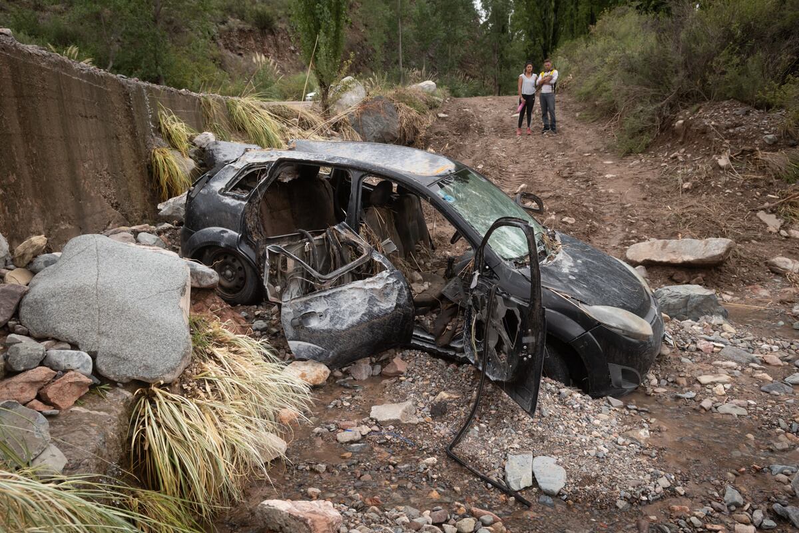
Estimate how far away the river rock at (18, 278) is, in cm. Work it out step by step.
Opposite edges: (4, 274), (32, 278)
Physical span ≈ 19.8 cm
Span in pixels = sqrt((32 - 4)^2 + (278 - 274)^2) = 28 px
Focal length ≈ 520 px
Depth = focal length * physical span / span in pixels = 520 * 19.8 / 28 = 367.7 cm
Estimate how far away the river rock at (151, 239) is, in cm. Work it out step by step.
Opposite edges: (135, 238), (165, 243)
Physical span ≈ 30.5 cm
Span in pixels = sqrt((165 - 135)^2 + (243 - 238)^2) = 30 px
Depth = focal length * physical span / span in pixels = 520 * 30.5 / 30 = 528.7 cm
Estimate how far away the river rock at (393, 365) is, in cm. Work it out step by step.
Opposite edges: (400, 357), (383, 375)
Physical span ≈ 19.4 cm
Span in pixels = sqrt((400 - 383)^2 + (375 - 357)^2) = 25 px
Depth = focal length * physical span / span in pixels = 520 * 19.4 / 25 = 403.5 cm
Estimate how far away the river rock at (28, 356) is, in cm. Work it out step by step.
Opposite edges: (5, 354), (45, 354)
Physical span ≈ 21.3 cm
Span in pixels = 45 - 5 = 40 px
Depth = focal length * physical span / span in pixels = 520 * 21.3 / 40 = 276.9 cm
